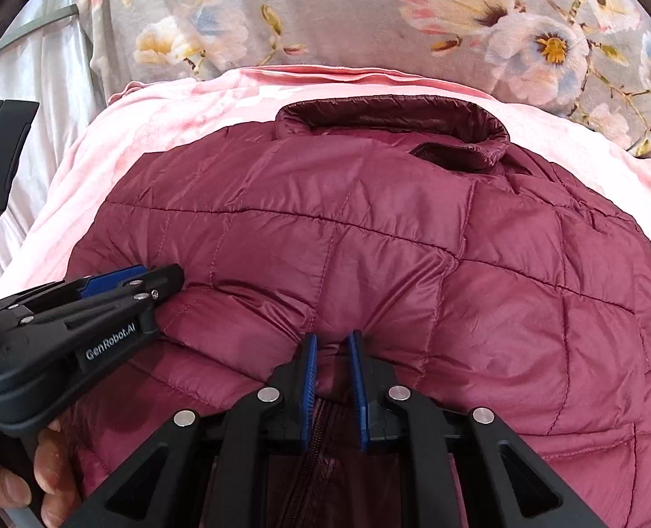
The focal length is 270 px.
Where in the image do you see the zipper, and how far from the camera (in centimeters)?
[319, 424], 9.6 centimeters

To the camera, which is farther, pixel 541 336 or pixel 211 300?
pixel 211 300

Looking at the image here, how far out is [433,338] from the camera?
0.329 ft

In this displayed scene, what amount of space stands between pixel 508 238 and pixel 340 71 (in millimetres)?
431

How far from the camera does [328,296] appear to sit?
4.74 inches

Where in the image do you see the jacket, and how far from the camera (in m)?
(419,252), 0.118 m

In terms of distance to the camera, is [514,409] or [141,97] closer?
[514,409]

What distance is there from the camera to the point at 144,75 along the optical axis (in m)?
0.414

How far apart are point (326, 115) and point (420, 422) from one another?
0.948 ft

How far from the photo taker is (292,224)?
13.6 cm

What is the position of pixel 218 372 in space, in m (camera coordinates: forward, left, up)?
(0.116, 0.051, -0.051)

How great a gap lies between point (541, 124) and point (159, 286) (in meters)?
0.509

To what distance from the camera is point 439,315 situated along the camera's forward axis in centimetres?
10.4

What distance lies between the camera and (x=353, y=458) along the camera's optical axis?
0.283ft

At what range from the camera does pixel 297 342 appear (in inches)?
4.72

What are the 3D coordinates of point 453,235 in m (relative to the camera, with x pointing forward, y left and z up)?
(0.120, -0.060, 0.014)

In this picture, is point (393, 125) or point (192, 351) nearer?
point (192, 351)

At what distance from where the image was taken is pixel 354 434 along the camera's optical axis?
91 mm

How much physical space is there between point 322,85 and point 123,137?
34.5 cm
